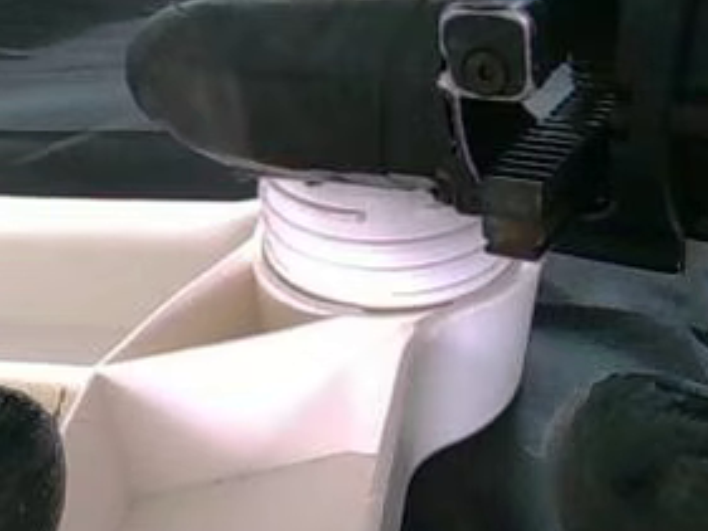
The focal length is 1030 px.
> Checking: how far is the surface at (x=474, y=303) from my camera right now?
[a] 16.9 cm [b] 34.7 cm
a
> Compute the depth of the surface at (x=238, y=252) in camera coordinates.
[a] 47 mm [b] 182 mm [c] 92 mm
b
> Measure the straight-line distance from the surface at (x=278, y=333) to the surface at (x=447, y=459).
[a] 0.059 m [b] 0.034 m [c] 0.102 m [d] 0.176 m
a
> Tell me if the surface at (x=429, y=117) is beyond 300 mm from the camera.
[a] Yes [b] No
b
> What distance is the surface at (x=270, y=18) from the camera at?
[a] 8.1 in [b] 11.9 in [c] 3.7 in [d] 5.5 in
d
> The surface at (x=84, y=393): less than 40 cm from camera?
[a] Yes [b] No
a
